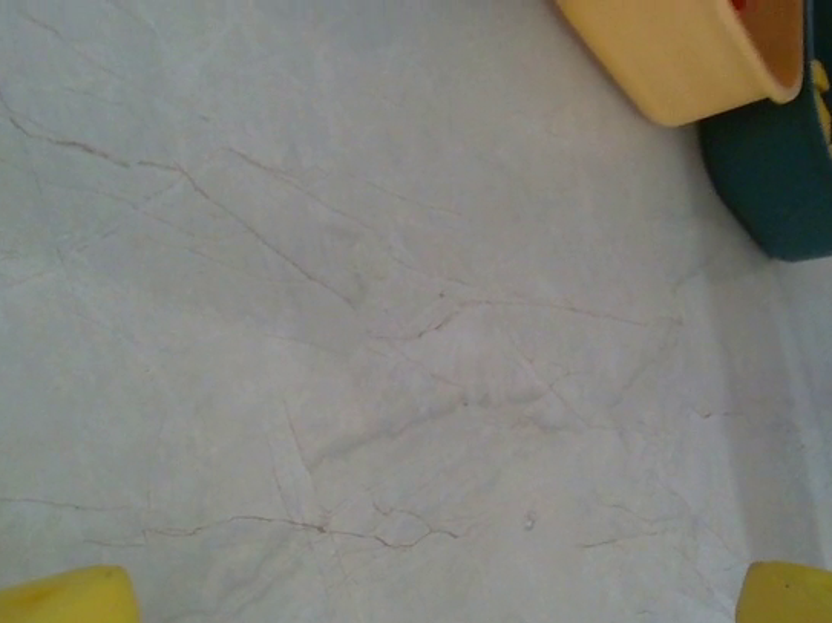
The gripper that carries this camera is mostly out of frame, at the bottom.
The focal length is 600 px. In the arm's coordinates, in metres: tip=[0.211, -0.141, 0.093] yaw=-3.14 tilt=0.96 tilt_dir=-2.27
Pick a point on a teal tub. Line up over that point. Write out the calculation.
Teal tub: at (774, 175)
Going straight down, the gripper lands at: (222, 564)
Offset right in the image ≈ 0.283 m
Offset up in the image ≈ 0.196 m
Image right, in the arm's axes = (cos(yaw), sin(yaw)) = (cos(-3.14), sin(-3.14)) = (-1.000, -0.002)
Image up, in the arm's axes = (-sin(yaw), cos(yaw)) = (0.002, -1.000)
Move = offset right × image right + offset up × image up = 0.283 × (-1.000, -0.002) + 0.196 × (0.002, -1.000) = (-0.283, -0.197) m
Goal = tip + move = (0.211, -0.141) + (-0.283, -0.197) = (-0.072, -0.338) m
Length of the move = √((-0.283)² + (-0.197)²) = 0.345 m
Lined up before moving (within 0.02 m)? 0.345 ≥ 0.02, so no
